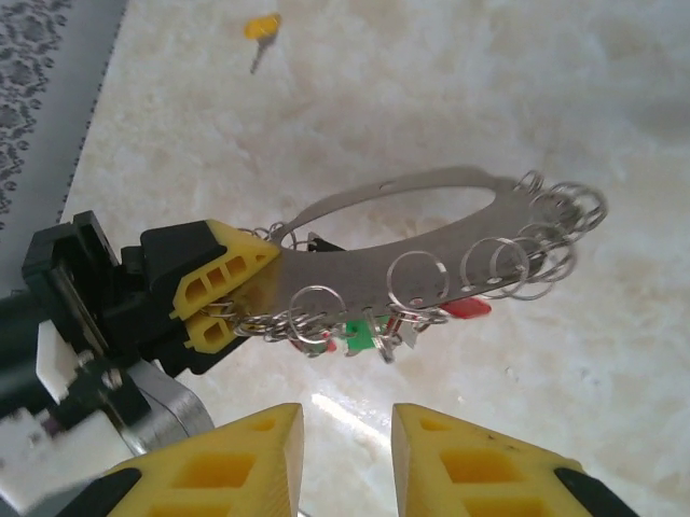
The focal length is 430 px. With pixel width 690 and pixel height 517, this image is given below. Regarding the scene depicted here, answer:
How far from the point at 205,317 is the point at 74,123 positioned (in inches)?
23.45

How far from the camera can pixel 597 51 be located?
314 mm

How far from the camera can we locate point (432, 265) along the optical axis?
165 mm

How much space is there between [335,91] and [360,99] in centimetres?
3.0

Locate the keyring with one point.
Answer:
(356, 269)

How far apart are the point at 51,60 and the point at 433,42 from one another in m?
0.54

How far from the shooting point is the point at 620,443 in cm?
28.5

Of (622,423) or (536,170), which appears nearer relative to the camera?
(622,423)

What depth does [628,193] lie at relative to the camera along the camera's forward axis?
0.976 ft

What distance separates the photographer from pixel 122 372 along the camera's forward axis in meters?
0.13

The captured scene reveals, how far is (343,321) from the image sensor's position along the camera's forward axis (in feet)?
0.55

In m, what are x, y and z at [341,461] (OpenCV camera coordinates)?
(-0.004, 0.176, 0.374)

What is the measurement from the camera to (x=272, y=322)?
191 millimetres

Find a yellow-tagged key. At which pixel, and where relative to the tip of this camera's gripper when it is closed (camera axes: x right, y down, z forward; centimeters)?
(262, 26), offset (-9.1, -29.5, 36.7)

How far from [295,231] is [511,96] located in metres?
0.22

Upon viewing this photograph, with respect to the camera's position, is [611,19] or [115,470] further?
[611,19]

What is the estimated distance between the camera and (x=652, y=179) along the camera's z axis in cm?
29.2

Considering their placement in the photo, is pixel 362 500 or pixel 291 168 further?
pixel 291 168

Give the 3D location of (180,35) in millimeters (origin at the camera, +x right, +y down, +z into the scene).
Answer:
(-205, -285, 523)
